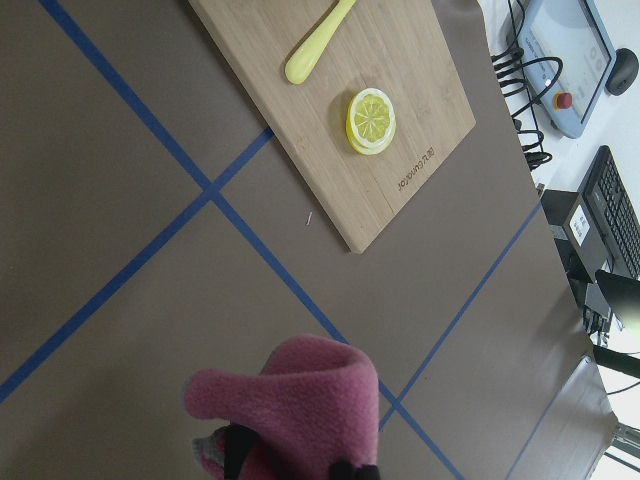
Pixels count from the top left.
Taking depth into account, the spot at pixel (44, 382) and the spot at pixel (477, 222) are 548 mm apart.
Taking depth into account, the spot at pixel (170, 317) and the spot at pixel (437, 165) are 354 mm apart.
Taking depth into account, the spot at pixel (538, 291) and the spot at pixel (593, 127) are 468 mm apart.
Between the spot at pixel (477, 222) and the spot at pixel (44, 382), the one closer to the camera is the spot at pixel (44, 382).
Of the spot at pixel (593, 127) and the spot at pixel (437, 165), the one with the larger depth is the spot at pixel (593, 127).
